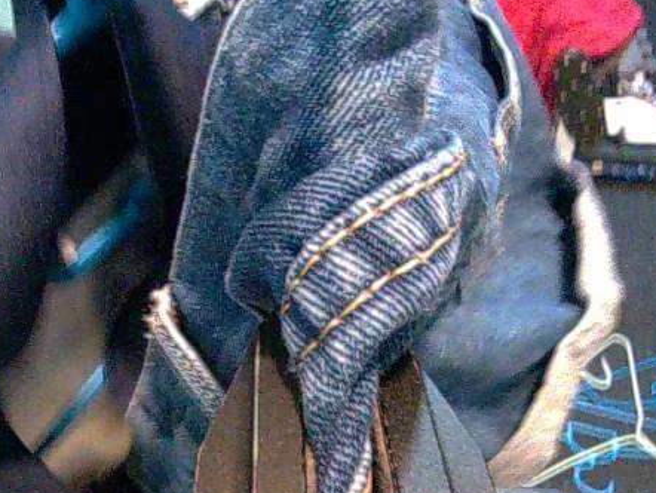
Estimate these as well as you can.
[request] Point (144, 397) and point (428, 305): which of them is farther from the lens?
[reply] point (144, 397)
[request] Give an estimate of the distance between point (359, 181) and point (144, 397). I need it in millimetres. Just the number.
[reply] 80
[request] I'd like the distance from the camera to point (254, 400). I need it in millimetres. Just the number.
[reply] 76
